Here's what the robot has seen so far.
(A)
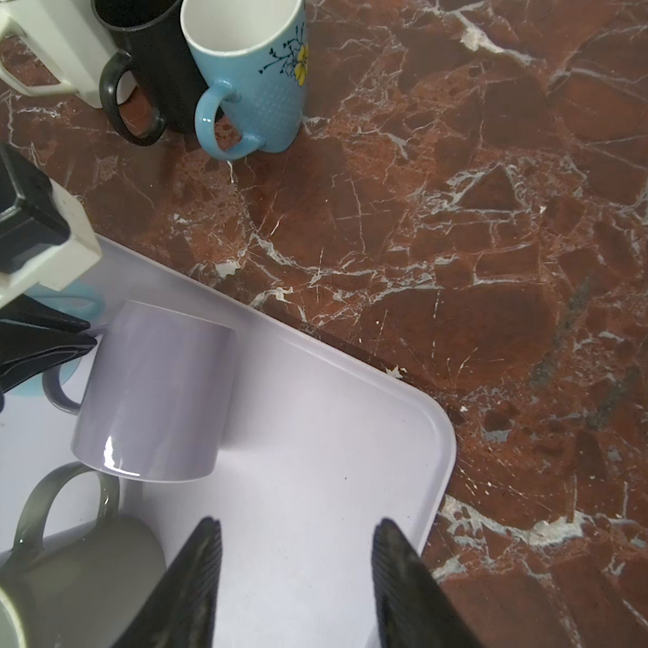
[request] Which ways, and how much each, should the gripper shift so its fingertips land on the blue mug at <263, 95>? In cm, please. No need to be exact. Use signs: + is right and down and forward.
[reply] (-2, -11, +24)
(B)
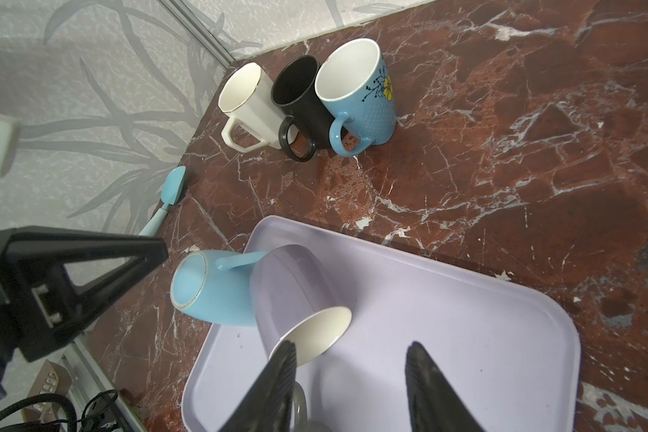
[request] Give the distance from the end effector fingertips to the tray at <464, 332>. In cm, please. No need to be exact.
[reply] 18
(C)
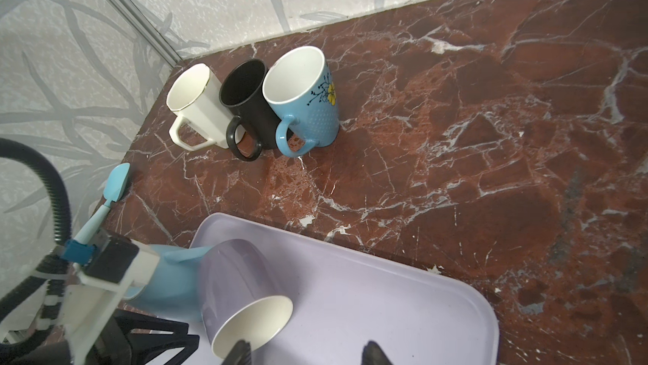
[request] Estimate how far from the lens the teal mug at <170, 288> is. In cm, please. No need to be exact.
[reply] 28
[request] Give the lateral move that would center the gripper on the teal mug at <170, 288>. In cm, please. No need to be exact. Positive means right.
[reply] -14
